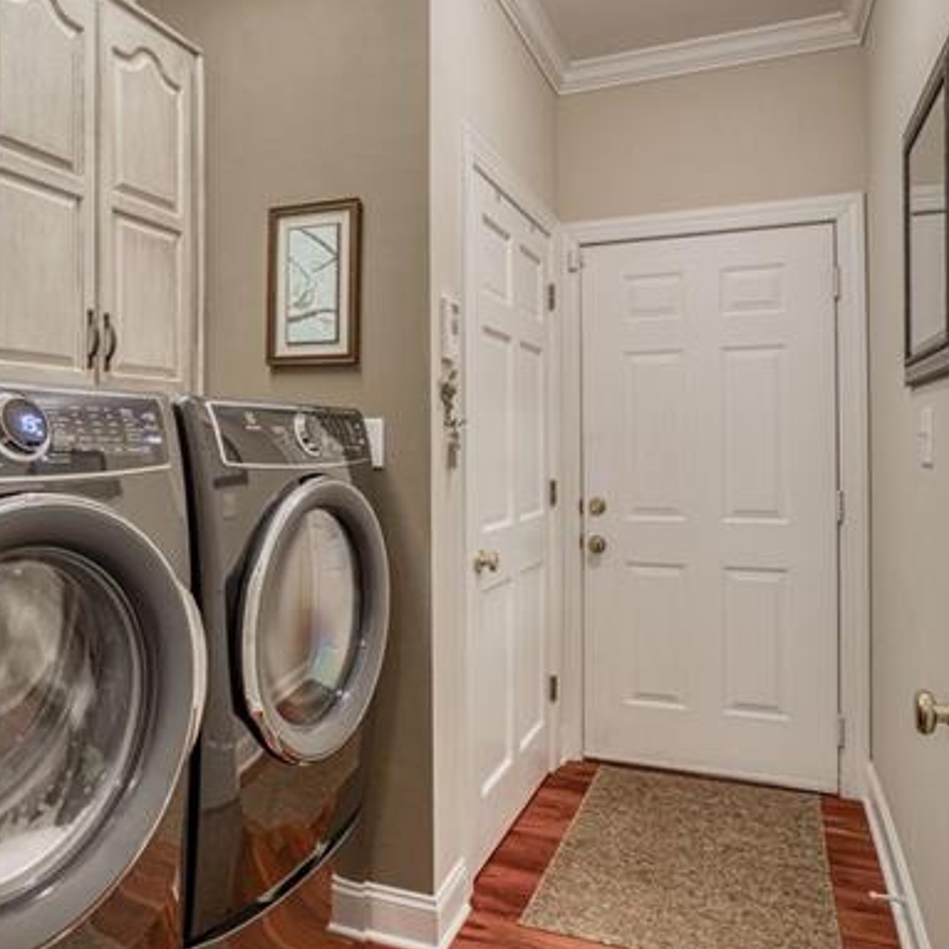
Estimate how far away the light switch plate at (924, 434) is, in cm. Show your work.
Edge pixels: (925, 406), (925, 469)
Real size: about 14.2 cm
Apparent size = 469 - 406 = 63 px
Focal length: about 860 px
Depth = focal length * real size / apparent size = 860 * 14.2 / 63 = 193.8 cm
